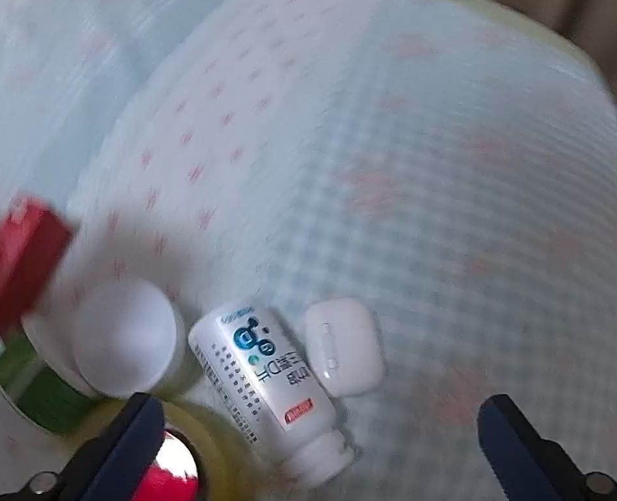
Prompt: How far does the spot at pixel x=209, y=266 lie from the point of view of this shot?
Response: 27.2 cm

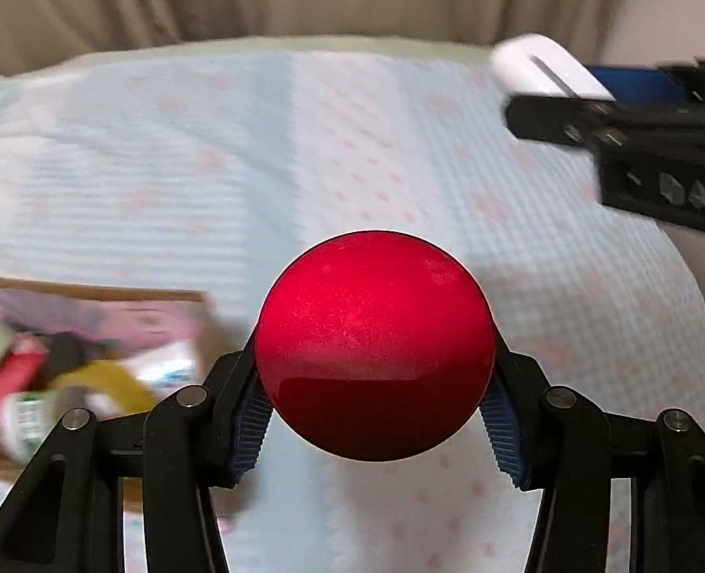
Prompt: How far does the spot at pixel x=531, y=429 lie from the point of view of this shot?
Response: 7.2 cm

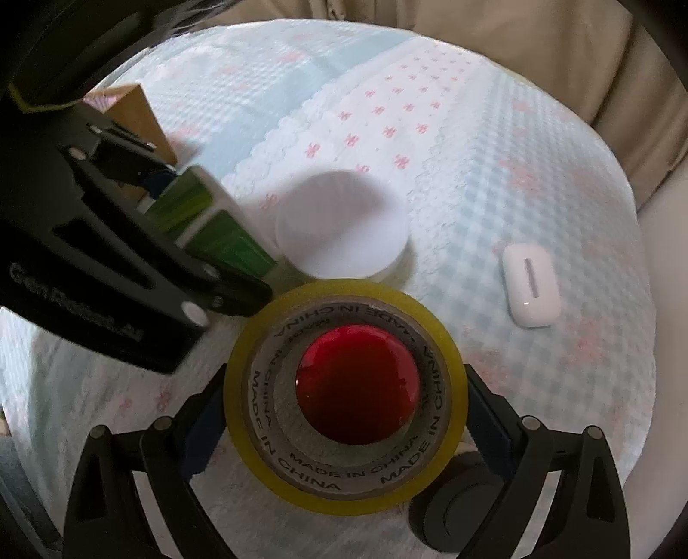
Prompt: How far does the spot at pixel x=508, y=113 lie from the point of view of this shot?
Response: 23.2 cm

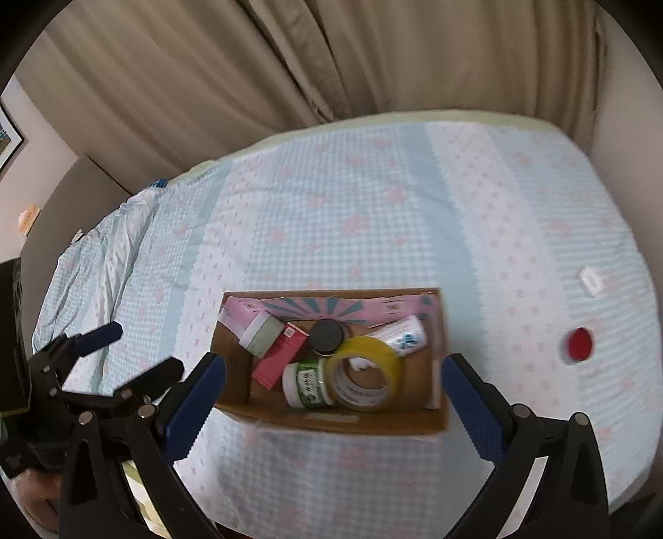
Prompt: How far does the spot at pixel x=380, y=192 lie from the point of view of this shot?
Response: 49.4 cm

